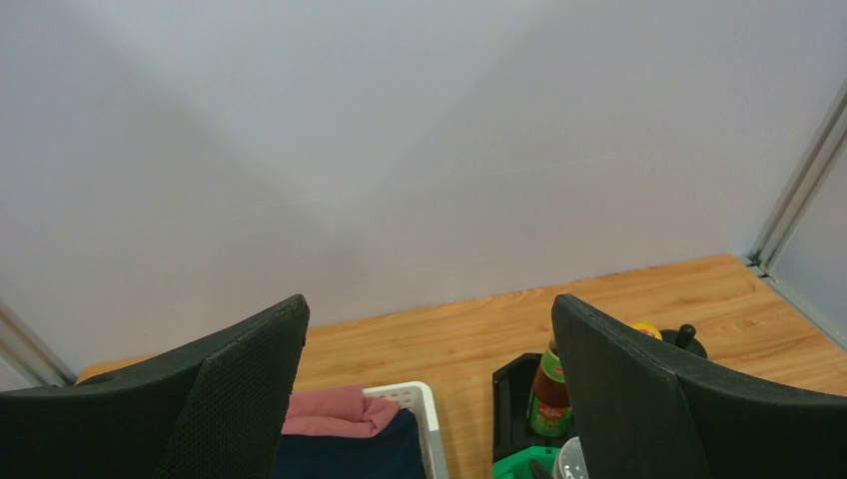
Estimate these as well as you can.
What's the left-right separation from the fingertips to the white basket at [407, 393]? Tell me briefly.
Close to 1.2 inches to the left.
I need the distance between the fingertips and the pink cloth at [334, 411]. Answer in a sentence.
It measures 15.7 inches.
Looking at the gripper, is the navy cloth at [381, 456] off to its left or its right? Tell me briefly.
Left, I think.
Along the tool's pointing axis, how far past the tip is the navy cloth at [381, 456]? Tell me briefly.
The navy cloth at [381, 456]: 1.6 inches.
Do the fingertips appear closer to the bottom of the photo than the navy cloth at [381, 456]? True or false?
False.
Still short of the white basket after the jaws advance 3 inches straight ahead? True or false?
True.
